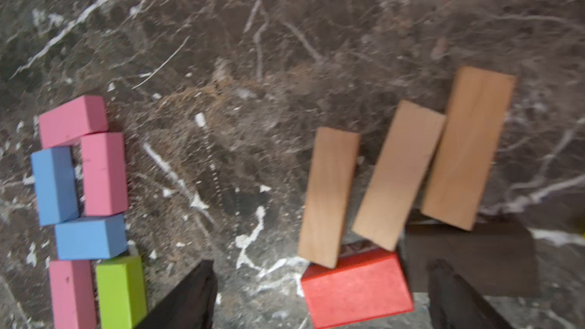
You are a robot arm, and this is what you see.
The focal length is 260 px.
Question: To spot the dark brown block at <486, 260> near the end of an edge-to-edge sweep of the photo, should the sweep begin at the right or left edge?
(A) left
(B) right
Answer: A

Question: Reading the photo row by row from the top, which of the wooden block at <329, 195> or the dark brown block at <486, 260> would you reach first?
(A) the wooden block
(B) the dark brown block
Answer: A

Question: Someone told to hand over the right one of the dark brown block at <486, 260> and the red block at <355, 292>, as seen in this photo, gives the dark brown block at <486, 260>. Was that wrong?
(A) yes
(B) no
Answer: B

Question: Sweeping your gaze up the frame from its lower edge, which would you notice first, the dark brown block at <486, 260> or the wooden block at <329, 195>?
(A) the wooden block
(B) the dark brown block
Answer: B

